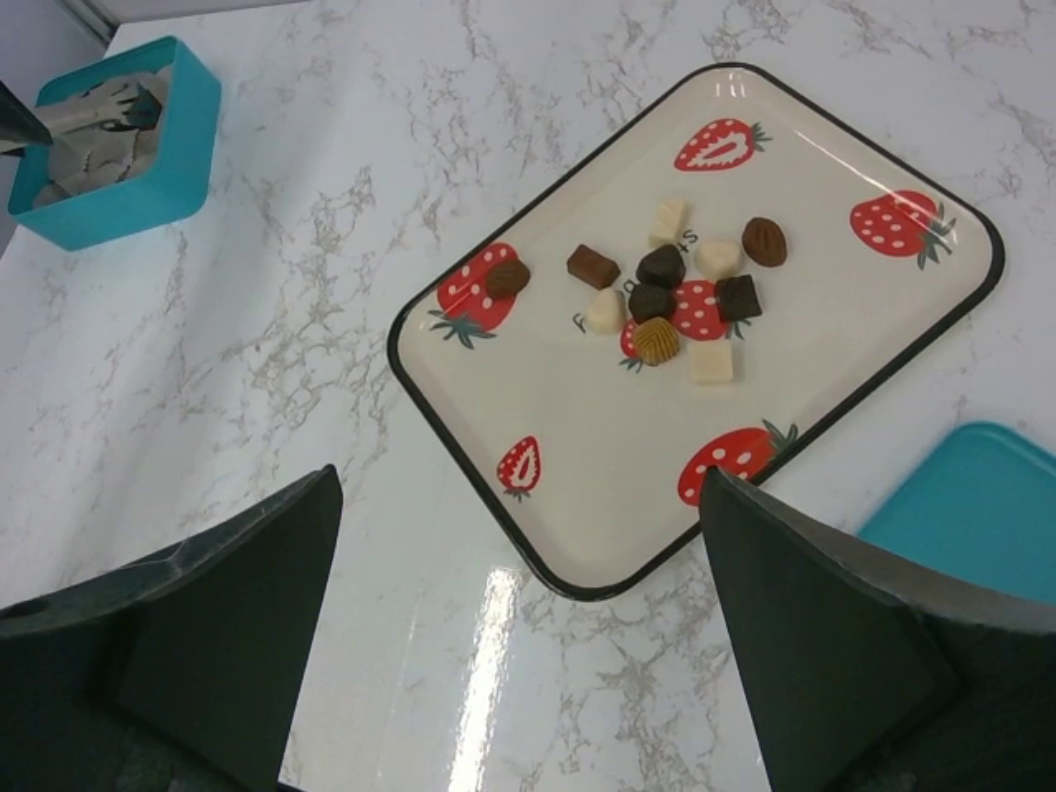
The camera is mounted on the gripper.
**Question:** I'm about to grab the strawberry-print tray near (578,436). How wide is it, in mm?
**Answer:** Approximately 356 mm.

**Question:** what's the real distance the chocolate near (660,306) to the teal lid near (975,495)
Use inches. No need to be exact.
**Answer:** That's roughly 8 in.

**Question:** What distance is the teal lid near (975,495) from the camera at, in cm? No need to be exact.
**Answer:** That's 35 cm.

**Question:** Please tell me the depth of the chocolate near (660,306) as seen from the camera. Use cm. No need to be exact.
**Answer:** It's roughly 43 cm from the lens.

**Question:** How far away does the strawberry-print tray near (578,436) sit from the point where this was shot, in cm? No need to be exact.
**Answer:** That's 43 cm.

